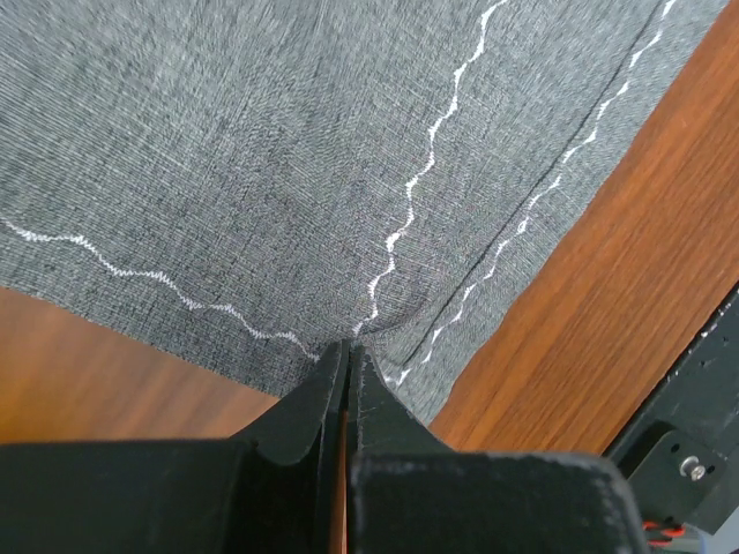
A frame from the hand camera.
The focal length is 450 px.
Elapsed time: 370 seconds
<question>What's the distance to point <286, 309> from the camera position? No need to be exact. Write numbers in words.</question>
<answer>Seventeen centimetres</answer>
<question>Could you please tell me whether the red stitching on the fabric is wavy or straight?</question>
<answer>The stitching on the fabric is actually white rather than red, and it is wavy.</answer>
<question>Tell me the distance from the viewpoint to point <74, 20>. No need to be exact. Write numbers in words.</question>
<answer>Thirteen centimetres</answer>
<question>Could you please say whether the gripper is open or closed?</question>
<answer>The gripper appears to be closed, or very nearly so, with its fingertips together at the fabric.</answer>
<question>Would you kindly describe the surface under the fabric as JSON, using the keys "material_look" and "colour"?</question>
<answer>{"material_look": "wood grain", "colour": "reddish brown"}</answer>
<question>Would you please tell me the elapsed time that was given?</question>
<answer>The elapsed time given is 370 seconds.</answer>
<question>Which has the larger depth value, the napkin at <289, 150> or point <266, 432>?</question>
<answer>The napkin at <289, 150></answer>
